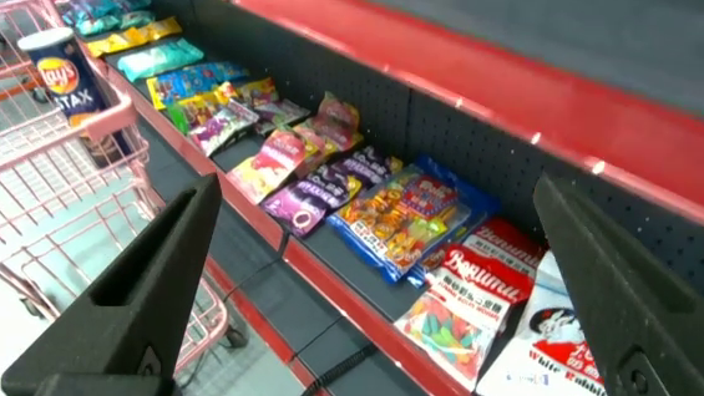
What depth does the camera see the blue can located at [61, 77] at?
A: 30.7 cm B: 55.9 cm
B

Work out how far point [668, 340] is from the camera's viewpoint.
A: 7.3 cm B: 15.9 cm
A

Camera-to-point [485, 24] range?
A: 26.6 cm B: 12.8 cm
A

